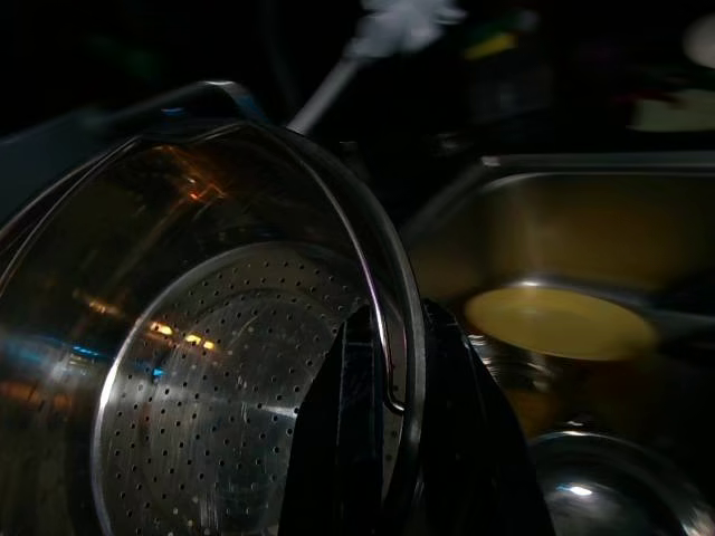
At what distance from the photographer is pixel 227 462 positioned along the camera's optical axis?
0.153 meters

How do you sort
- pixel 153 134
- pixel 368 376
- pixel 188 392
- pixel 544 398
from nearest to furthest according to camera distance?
pixel 368 376
pixel 153 134
pixel 188 392
pixel 544 398

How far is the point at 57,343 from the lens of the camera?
163 mm

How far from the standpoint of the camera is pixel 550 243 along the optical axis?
626mm

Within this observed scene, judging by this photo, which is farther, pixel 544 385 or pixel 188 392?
pixel 544 385

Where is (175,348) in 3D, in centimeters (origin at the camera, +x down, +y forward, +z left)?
(3.4, 17.6, 7.3)

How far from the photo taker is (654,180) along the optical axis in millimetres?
516

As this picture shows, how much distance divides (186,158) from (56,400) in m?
0.102

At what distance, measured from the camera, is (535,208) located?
61.1 centimetres

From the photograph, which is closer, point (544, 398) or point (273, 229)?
point (273, 229)

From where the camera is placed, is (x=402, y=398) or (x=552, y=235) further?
(x=552, y=235)

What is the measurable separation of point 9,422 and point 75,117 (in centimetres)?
22.7

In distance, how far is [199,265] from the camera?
17.7 cm

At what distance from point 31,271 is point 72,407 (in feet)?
0.173

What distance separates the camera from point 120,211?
0.516ft

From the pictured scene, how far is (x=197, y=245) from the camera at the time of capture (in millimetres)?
173

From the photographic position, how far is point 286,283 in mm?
165

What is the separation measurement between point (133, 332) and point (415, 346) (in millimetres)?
141

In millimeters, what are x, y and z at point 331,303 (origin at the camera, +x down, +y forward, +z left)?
(14, 155, 10)

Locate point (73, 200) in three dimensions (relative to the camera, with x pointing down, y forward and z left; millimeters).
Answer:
(-20, 146, 94)

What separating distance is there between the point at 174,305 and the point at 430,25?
285 millimetres

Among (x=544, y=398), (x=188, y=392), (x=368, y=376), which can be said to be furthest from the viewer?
(x=544, y=398)

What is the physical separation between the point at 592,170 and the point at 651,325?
207 millimetres
